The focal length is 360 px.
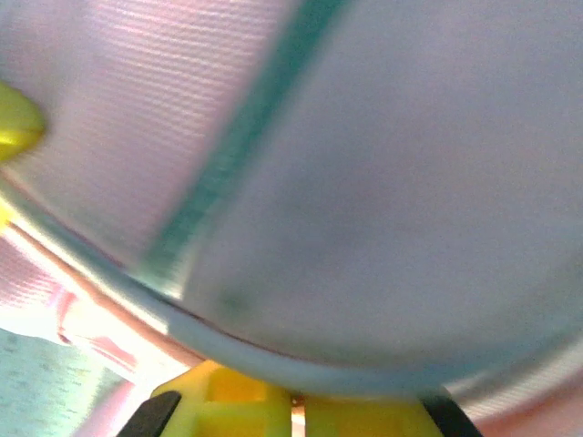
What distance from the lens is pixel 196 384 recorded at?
6.7cm

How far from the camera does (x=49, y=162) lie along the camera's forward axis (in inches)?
3.50

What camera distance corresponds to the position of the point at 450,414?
0.06m

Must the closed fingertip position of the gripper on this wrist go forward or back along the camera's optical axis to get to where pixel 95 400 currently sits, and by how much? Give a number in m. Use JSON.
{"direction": "forward", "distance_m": 0.109}

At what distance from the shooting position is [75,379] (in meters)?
0.21

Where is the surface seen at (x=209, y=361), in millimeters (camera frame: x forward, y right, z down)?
(75, -18, 29)

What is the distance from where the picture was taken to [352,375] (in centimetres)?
7.0

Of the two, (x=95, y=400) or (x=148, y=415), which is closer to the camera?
(x=148, y=415)

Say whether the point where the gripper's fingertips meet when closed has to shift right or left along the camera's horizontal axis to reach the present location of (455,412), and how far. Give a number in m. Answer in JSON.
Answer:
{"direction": "right", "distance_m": 0.025}

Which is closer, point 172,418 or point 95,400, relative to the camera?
point 172,418

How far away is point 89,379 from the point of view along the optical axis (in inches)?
8.08

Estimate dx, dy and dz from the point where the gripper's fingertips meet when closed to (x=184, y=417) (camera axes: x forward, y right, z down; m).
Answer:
(-0.036, -0.019, -0.003)

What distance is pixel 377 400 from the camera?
0.217 feet

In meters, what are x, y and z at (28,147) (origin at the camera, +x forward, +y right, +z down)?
(0.086, -0.065, -0.018)

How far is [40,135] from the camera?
8.9 cm

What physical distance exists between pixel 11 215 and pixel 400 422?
101mm

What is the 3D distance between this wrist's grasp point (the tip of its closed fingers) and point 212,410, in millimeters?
37

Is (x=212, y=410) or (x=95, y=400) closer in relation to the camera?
(x=212, y=410)

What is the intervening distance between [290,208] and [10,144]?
66mm

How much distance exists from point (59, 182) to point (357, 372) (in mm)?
82

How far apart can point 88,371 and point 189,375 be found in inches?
7.02

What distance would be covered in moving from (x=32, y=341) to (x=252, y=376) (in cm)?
21.6

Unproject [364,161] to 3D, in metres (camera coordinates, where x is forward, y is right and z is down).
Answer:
(0.084, 0.017, -0.014)

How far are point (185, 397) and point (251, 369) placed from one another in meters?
0.01

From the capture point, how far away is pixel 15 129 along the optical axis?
81mm
